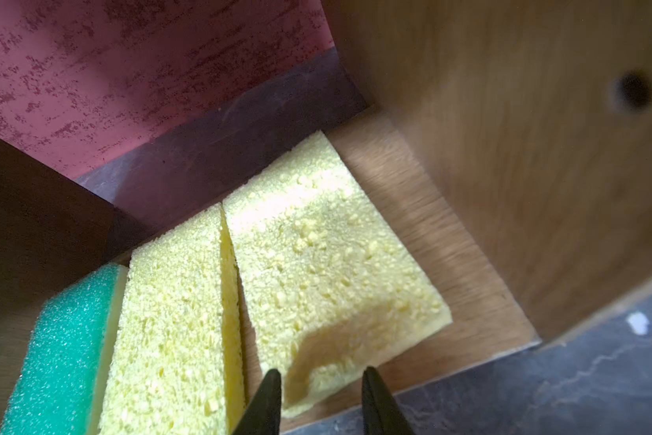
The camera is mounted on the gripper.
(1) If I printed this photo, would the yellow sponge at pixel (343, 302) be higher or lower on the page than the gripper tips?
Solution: higher
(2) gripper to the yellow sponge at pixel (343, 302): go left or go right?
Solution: right
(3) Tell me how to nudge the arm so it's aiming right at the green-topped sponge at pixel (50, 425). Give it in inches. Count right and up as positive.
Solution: (-5.5, -2.5)
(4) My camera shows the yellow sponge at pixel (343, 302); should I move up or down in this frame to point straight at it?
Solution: up
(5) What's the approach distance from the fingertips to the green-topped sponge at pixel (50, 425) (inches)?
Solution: 0.9
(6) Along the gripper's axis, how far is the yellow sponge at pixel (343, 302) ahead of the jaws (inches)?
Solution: 1.0
